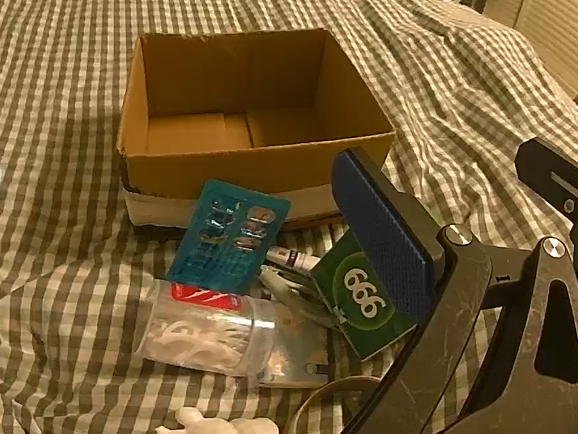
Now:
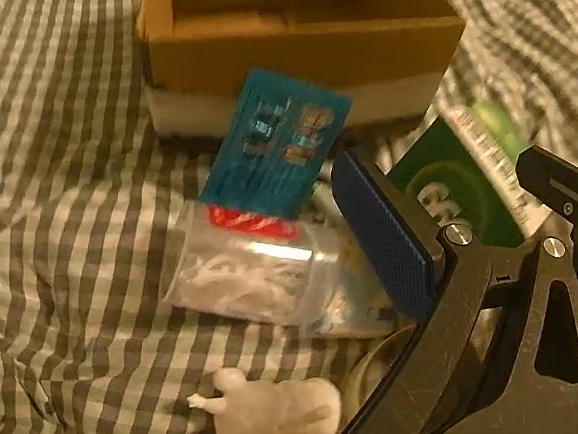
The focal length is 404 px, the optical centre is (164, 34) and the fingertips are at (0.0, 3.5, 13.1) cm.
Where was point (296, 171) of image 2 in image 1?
[244, 257]
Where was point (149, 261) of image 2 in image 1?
[124, 324]
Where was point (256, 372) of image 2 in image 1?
[212, 412]
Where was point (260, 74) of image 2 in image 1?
[215, 184]
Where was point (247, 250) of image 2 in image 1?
[202, 318]
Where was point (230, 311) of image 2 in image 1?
[188, 364]
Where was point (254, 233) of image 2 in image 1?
[207, 305]
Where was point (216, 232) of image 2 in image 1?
[177, 304]
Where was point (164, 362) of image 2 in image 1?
[137, 402]
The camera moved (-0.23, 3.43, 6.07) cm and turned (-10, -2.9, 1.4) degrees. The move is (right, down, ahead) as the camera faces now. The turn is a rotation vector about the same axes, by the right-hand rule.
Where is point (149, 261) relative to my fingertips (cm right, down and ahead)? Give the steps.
Match in image 1: (124, 324)
Lens distortion: too large to triangulate
Depth by eye ~ 21.0 cm
Right of the camera ~ -0.9 cm
Down from the camera ~ 13.3 cm
From the fingertips = (right, down, depth) - fingertips = (-0.9, 13.3, 21.0) - (0.0, 3.5, 13.1) = (-0.9, 9.8, 7.9) cm
Between the fingers? no
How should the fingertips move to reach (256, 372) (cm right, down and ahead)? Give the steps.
Match in image 1: (212, 412)
Lens distortion: too large to triangulate
Depth by eye ~ 16.1 cm
Right of the camera ~ 5.1 cm
Down from the camera ~ 18.9 cm
From the fingertips = (right, down, depth) - fingertips = (5.1, 18.9, 16.1) - (0.0, 3.5, 13.1) = (5.1, 15.4, 3.0) cm
Between the fingers? no
